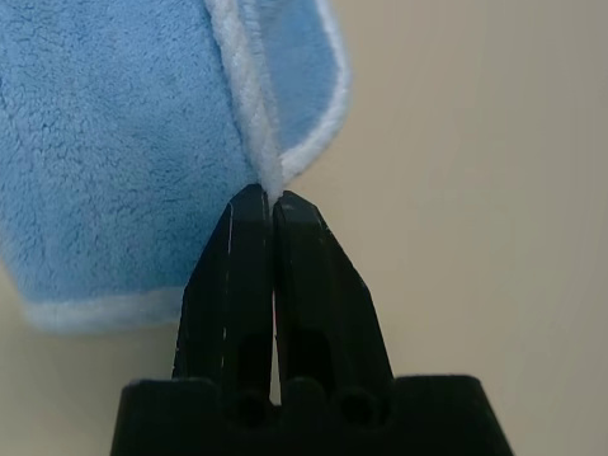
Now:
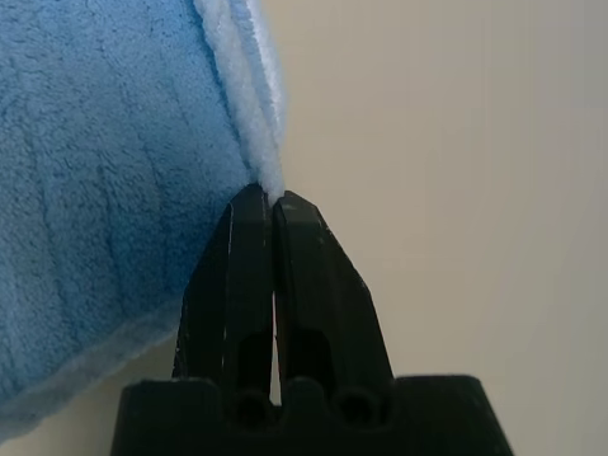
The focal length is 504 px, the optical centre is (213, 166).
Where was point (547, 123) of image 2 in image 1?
[601, 141]
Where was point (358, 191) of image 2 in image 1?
[415, 173]
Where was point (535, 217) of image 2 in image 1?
[590, 226]
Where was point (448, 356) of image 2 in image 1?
[501, 340]
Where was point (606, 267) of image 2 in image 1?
out of view
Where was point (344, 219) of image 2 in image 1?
[403, 194]
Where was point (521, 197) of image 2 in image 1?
[574, 205]
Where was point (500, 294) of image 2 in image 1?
[555, 292]
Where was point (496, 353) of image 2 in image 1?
[553, 350]
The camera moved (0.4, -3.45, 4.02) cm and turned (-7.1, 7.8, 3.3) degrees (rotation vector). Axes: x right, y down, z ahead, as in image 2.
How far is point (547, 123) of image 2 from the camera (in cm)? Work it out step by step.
Same point in image 1: (601, 141)
Lens distortion: small
Without the rotation = (601, 141) rotated by (7.1, -7.8, -3.3) degrees = (503, 64)
Disparity in y = 64 - 123 = -59 px
Pixels from centre = 64 - 166 = -102 px
Depth = (focal length · move down - pixels from centre · move ahead) / disparity = (504 · (-3.45) - (-102) · 4.02) / (-59) = (-1738.8 - (-410.04)) / (-59) = -1328.76 / (-59) = 22.5 cm
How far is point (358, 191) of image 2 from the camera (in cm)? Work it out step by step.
Same point in image 1: (415, 173)
Lens distortion: small
Without the rotation = (415, 173) rotated by (7.1, -7.8, -3.3) degrees = (338, 102)
Disparity in y = 102 - 191 = -89 px
Pixels from centre = 102 - 166 = -64 px
Depth = (focal length · move down - pixels from centre · move ahead) / disparity = (504 · (-3.45) - (-64) · 4.02) / (-89) = (-1738.8 - (-257.28)) / (-89) = -1481.52 / (-89) = 16.6 cm
